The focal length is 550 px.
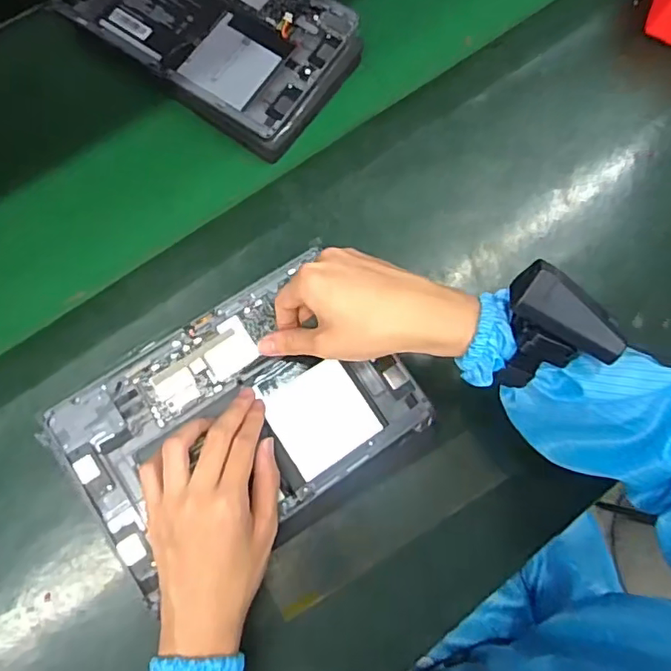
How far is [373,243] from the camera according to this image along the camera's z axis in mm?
486

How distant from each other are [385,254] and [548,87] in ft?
0.807

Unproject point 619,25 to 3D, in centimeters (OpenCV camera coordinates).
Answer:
(30.1, -33.2, 57.7)

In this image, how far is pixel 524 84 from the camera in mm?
532

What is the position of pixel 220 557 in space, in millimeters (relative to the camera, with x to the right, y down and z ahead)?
(-75, 142, 360)

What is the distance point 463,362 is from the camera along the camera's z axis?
0.358 m

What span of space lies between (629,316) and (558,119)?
204 millimetres

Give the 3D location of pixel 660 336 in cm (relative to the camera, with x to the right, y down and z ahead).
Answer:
(29.1, -0.2, 50.6)

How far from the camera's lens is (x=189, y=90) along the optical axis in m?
0.491

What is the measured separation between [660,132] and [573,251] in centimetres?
16.6

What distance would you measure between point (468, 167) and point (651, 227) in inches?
7.12

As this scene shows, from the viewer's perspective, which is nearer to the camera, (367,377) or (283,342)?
(283,342)

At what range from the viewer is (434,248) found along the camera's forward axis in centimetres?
48.7

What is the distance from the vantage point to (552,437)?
39.6 cm

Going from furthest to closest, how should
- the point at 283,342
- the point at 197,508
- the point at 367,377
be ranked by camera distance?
the point at 367,377 > the point at 283,342 > the point at 197,508

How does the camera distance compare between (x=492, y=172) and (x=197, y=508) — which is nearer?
(x=197, y=508)

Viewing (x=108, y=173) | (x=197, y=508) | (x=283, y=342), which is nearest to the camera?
(x=197, y=508)

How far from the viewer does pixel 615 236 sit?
514 millimetres

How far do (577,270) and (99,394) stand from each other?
433 mm

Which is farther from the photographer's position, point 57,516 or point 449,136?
point 449,136

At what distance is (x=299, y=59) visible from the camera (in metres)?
0.511

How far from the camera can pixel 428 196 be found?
493mm

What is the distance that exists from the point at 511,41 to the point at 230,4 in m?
0.287
